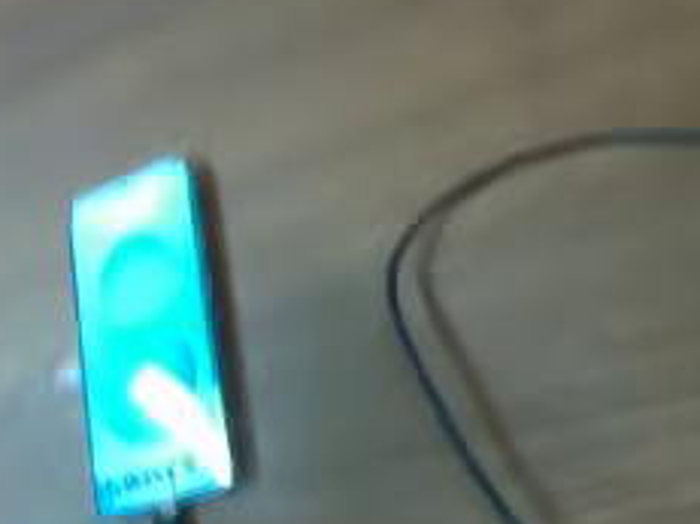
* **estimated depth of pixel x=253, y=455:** 15.7 in
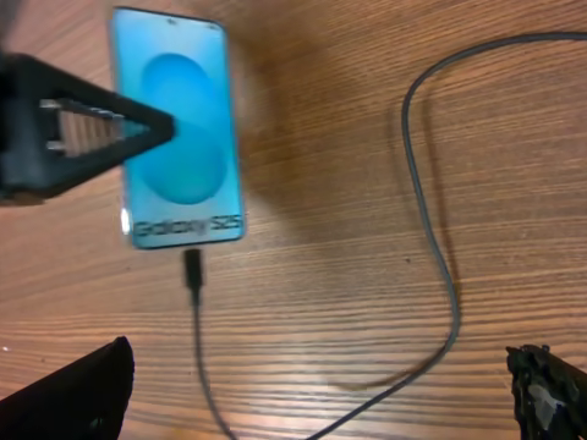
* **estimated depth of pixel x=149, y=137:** 9.1 in
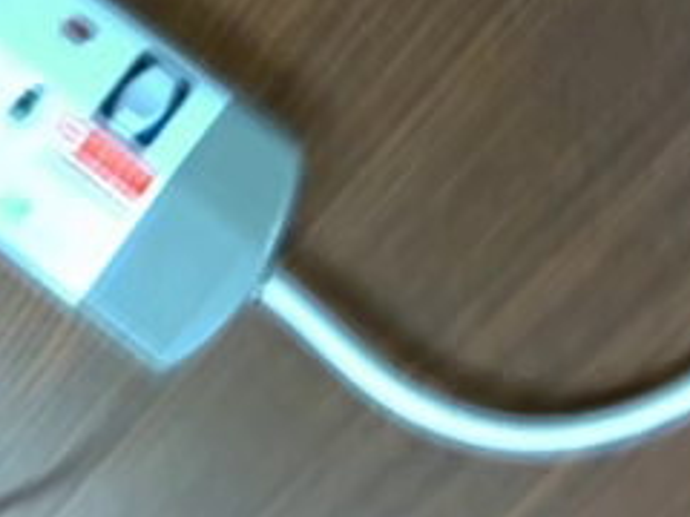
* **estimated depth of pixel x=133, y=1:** 9.4 in
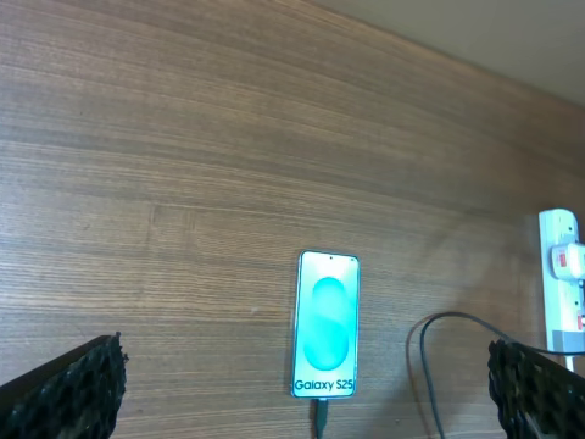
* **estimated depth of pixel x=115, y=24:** 15.6 in
